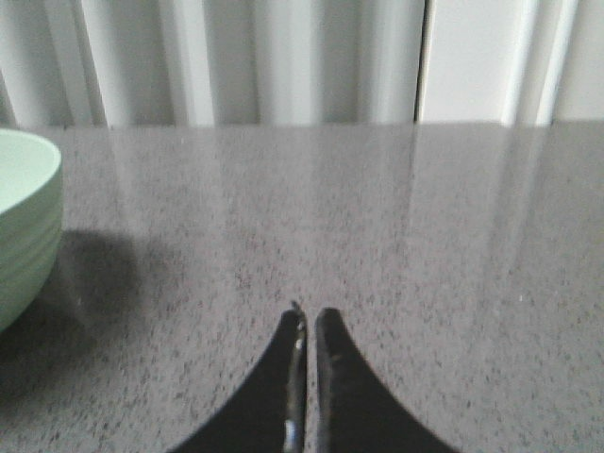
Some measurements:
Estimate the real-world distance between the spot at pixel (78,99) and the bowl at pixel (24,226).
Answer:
0.502 metres
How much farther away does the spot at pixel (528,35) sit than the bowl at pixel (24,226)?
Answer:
0.381 metres
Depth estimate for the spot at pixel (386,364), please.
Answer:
0.252 metres
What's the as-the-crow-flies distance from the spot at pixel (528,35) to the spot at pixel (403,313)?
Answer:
0.483 metres
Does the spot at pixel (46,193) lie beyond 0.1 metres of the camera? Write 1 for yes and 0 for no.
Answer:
1
